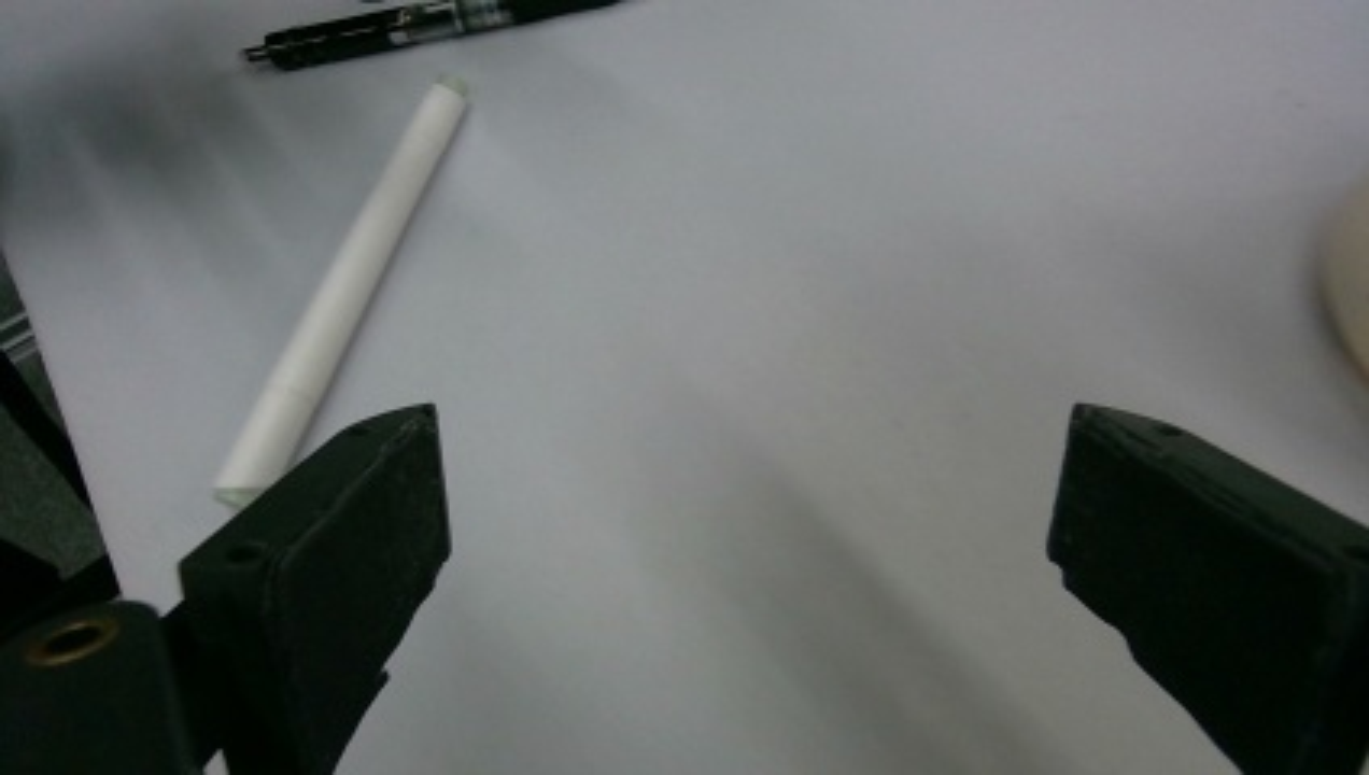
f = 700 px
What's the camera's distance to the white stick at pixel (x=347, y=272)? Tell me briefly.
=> From the lens, the white stick at pixel (x=347, y=272) is about 0.19 metres away.
